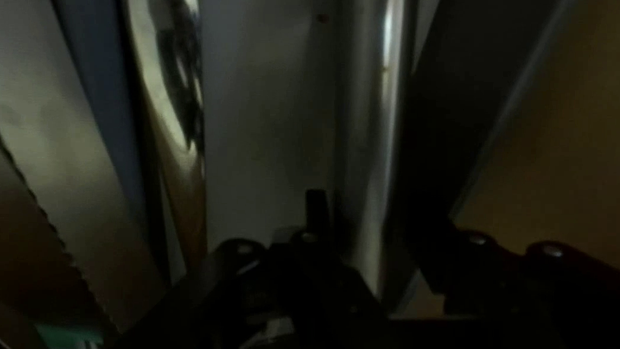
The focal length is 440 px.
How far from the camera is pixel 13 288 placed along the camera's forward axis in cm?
14.4

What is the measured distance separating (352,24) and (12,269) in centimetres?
13.3

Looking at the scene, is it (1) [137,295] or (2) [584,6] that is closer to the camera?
(2) [584,6]

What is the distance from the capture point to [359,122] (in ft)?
0.429

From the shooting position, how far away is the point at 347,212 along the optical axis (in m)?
0.148

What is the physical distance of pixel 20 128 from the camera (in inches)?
4.28

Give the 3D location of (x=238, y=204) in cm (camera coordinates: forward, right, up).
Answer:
(17.8, -3.0, -1.2)

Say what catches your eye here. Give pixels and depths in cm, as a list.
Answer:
- spoon-like handle [171,59]: 12.2 cm
- pale drawer wall [587,135]: 13.4 cm
- shiny metal shaft [377,94]: 12.5 cm

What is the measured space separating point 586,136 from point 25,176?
163 mm

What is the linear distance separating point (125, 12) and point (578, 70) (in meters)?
0.130

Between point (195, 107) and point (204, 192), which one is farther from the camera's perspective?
point (204, 192)

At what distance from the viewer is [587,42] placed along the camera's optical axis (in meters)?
0.131

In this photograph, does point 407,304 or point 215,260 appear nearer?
point 215,260

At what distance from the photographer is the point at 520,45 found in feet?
0.399

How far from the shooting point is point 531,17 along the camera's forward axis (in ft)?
0.383

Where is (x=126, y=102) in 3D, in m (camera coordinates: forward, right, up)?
(0.126, -0.054, 0.021)

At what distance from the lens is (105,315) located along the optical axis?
0.569 feet

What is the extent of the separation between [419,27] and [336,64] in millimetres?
26
